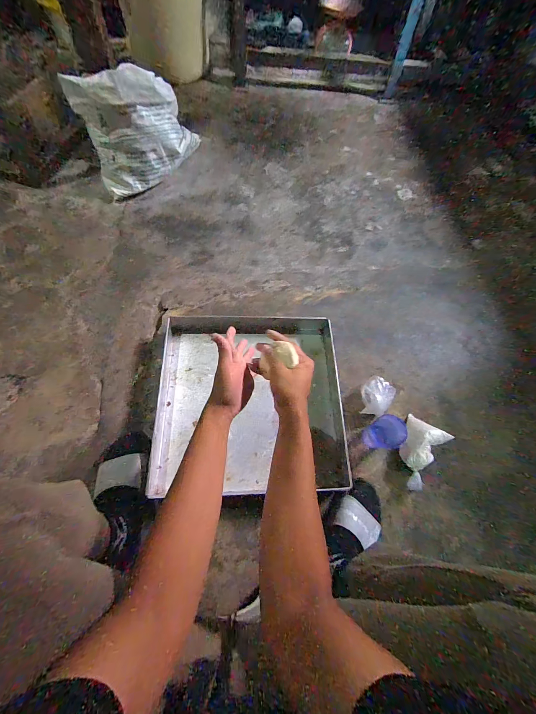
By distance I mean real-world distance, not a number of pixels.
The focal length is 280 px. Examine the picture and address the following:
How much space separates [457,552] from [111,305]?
1060 mm

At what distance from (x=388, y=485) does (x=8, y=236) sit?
131.3 cm

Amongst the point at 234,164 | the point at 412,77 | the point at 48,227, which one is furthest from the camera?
the point at 412,77

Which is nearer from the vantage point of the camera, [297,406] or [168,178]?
[297,406]

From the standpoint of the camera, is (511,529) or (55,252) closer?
(511,529)

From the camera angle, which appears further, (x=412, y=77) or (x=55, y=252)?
(x=412, y=77)

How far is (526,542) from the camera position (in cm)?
56.5

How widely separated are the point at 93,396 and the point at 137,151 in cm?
79.3

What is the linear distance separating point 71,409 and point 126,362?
0.562 ft

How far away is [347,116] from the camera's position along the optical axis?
1.33 meters

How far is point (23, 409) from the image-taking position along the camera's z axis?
70.6cm

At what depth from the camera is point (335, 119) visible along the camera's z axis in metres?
1.33

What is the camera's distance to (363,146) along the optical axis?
3.951 ft

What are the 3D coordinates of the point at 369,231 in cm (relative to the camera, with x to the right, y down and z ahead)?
(37.3, -46.2, 104.2)

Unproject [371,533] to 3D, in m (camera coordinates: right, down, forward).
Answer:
(0.221, 0.377, 0.605)

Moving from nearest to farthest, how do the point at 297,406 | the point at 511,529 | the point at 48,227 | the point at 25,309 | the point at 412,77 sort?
the point at 297,406
the point at 511,529
the point at 25,309
the point at 48,227
the point at 412,77

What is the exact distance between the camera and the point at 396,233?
1.05 m

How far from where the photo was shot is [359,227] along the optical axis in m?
1.04

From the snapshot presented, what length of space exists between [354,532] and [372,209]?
108.3cm

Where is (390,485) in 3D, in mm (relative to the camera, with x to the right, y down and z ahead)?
(293, 306, 675)

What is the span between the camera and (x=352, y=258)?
3.231ft

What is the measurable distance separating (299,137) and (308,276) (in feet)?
2.65

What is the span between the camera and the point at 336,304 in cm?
89.9
